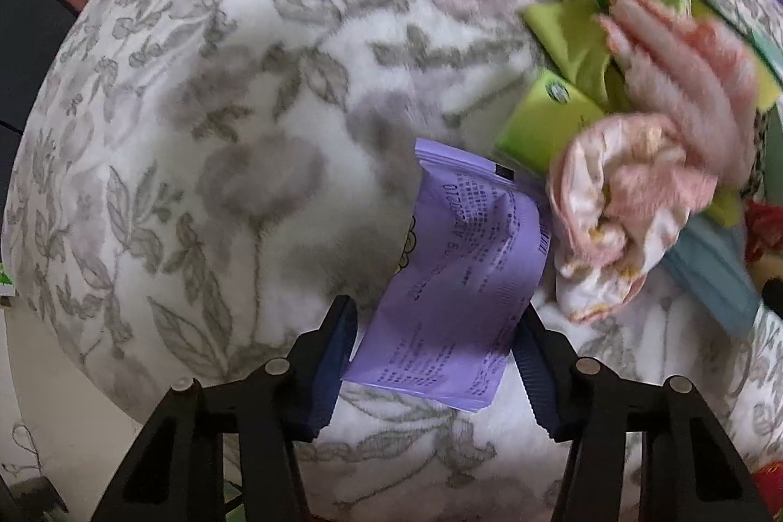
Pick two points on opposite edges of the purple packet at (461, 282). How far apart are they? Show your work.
Real size ≈ 4.1 cm
Endpoints: (405, 265), (527, 303)
Apparent size = √((527 - 405)² + (303 - 265)²) = 128 px
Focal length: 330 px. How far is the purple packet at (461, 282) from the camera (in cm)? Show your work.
Distance = focal length · real size / apparent size = 330 · 4.1 / 128 = 10.6 cm
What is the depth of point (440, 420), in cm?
13.1
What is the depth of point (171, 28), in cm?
16.3
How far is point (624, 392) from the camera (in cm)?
6.1
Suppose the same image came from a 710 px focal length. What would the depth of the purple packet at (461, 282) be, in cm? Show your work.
Distance = focal length · real size / apparent size = 710 · 4.1 / 128 = 22.7 cm
